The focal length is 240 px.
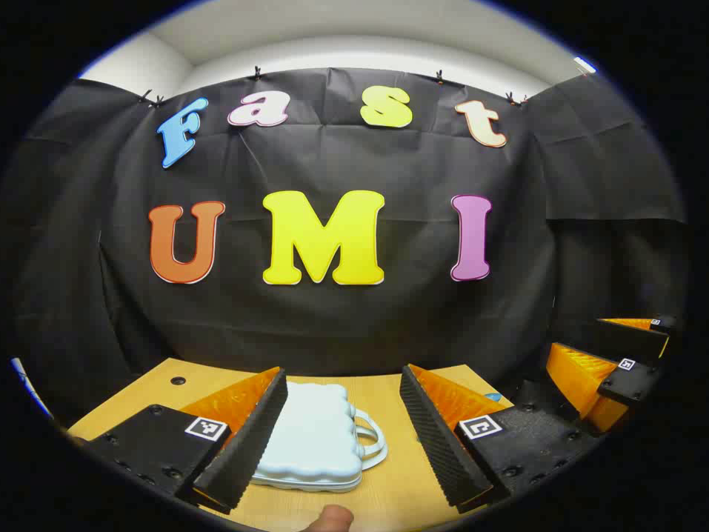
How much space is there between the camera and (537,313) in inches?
24.28

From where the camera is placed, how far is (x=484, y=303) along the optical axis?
65.6 centimetres

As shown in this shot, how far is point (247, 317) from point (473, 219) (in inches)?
28.95

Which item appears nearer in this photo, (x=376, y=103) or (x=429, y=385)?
(x=429, y=385)

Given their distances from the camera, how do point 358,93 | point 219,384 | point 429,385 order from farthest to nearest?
point 358,93
point 219,384
point 429,385

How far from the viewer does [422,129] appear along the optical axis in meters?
0.63

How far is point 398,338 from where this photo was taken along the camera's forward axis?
2.094 feet

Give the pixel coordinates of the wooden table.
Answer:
[395,488]

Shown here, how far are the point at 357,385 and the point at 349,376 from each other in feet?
0.17

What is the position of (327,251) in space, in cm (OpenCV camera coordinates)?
(-7.1, -4.2, 60.1)

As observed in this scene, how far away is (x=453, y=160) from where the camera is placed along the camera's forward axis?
2.087 ft

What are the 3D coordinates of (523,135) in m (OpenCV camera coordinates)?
(0.656, -0.571, 0.589)

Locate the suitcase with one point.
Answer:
(310, 437)

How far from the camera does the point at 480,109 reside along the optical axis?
634 mm

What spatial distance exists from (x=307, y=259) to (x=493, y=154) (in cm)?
76.0

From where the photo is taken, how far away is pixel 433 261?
24.56 inches

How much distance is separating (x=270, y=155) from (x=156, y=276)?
1.865 ft

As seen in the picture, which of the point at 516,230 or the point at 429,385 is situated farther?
the point at 516,230

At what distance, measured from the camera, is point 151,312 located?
1.825 ft
